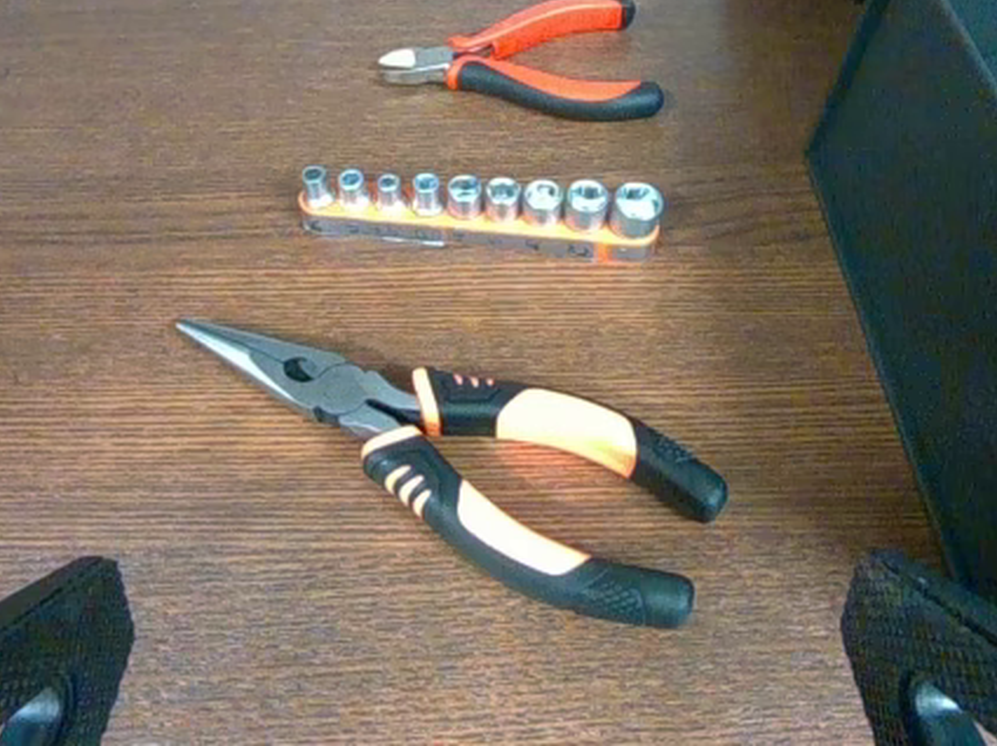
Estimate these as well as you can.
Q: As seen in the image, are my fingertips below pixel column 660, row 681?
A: no
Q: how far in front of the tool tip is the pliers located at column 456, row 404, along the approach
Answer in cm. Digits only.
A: 10.9
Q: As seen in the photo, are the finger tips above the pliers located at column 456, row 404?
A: no
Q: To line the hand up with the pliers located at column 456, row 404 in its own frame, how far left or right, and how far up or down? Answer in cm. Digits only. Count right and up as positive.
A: [-0.9, -4.0]
